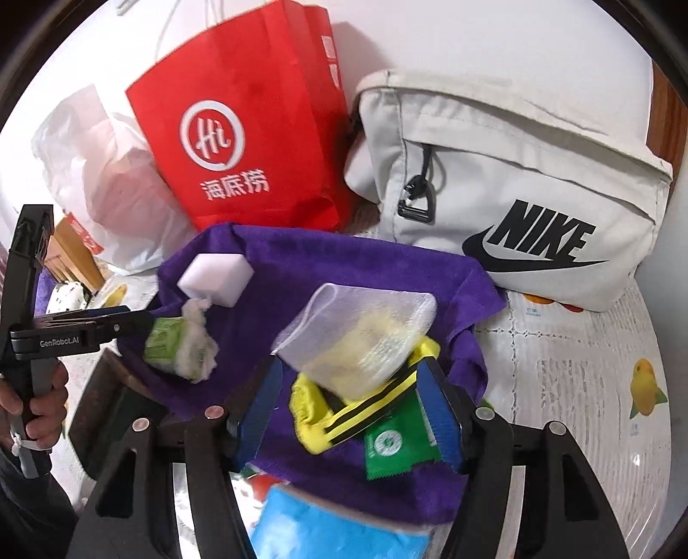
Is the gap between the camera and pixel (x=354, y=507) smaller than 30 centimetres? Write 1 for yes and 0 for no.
1
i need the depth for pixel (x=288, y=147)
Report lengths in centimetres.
The camera is 22.0 centimetres from pixel (x=288, y=147).
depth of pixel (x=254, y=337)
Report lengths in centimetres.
Its depth is about 23.5 centimetres.
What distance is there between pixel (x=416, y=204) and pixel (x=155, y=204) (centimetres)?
Around 35.1 centimetres, point to point.
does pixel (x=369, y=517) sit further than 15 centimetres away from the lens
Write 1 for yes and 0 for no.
0
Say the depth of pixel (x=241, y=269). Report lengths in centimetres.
I'd say 25.9 centimetres.
